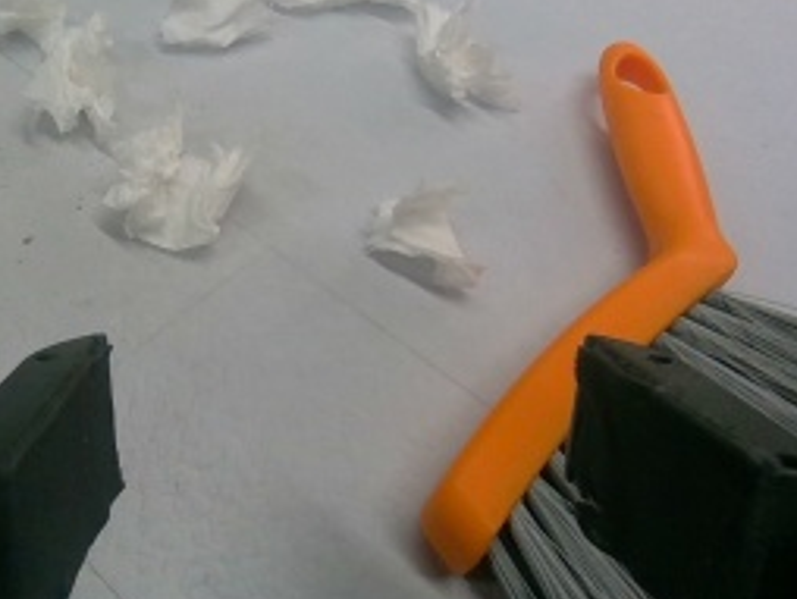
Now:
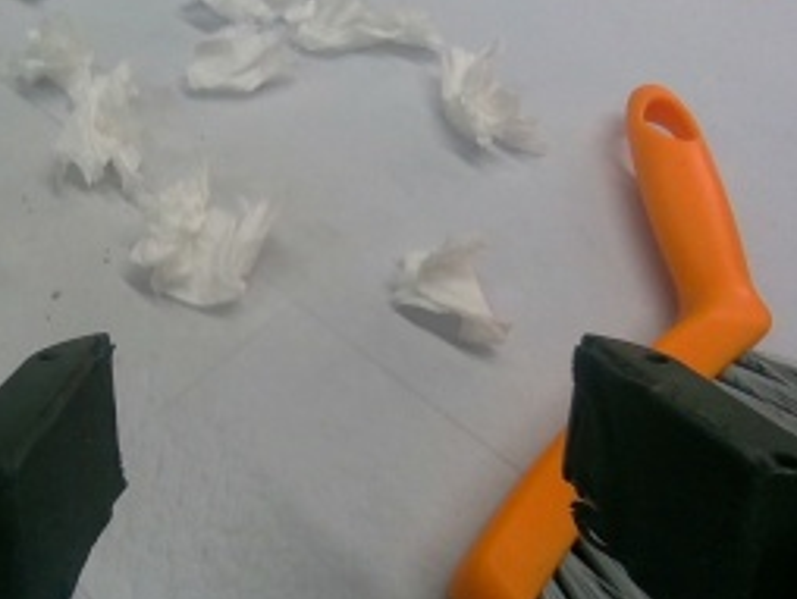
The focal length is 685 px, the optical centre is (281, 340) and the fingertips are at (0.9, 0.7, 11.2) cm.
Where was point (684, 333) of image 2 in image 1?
[652, 274]
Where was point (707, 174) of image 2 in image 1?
[677, 126]
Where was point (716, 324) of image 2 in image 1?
[685, 266]
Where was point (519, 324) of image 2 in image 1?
[491, 268]
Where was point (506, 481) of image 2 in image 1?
[477, 417]
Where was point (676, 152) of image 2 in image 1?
[647, 105]
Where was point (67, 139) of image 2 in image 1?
[39, 88]
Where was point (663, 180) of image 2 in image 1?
[634, 132]
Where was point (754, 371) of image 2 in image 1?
[719, 309]
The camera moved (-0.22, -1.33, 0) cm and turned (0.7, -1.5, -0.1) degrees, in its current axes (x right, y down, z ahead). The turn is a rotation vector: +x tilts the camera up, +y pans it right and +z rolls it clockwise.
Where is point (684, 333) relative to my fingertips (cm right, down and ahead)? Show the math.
Match in image 1: (652, 274)
Lens distortion: small
Corrected for the turn = (652, 274) rotated by (-0.7, 1.5, 0.1) degrees = (675, 282)
Parallax in y = 282 − 333 = -51 px
Pixels from centre = 282 − 340 = -58 px
Depth = (focal length × move down − pixels from centre × move ahead) / parallax = (685 × (-1.33) − (-58) × 0) / (-51) = (-911.05 − 0) / (-51) = -911.05 / (-51) = 17.9 cm
Right of the camera = (x − centre x) × depth / focal length = (684 − 281) × 17.9 / 685 = 10.5 cm
Down from the camera = (y − centre y) × depth / focal length = (333 − 340) × 17.9 / 685 = -0.2 cm
From the fingertips = (right, down, depth) − fingertips = (10.5, -0.2, 17.9) − (0.9, 0.7, 11.2) = (9.6, -0.9, 6.7) cm
Between the fingers? no
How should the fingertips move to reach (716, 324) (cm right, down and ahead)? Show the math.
Match in image 1: (685, 266)
Lens distortion: small
Corrected for the turn = (685, 266) rotated by (-0.7, 1.5, 0.1) degrees = (709, 274)
Parallax in y = 274 − 324 = -50 px
Pixels from centre = 274 − 340 = -66 px
Depth = (focal length × move down − pixels from centre × move ahead) / parallax = (685 × (-1.33) − (-66) × 0) / (-50) = (-911.05 − 0) / (-50) = -911.05 / (-50) = 18.2 cm
Right of the camera = (x − centre x) × depth / focal length = (716 − 281) × 18.2 / 685 = 11.6 cm
Down from the camera = (y − centre y) × depth / focal length = (324 − 340) × 18.2 / 685 = -0.4 cm
From the fingertips = (right, down, depth) − fingertips = (11.6, -0.4, 18.2) − (0.9, 0.7, 11.2) = (10.7, -1.1, 7.0) cm
Between the fingers? no
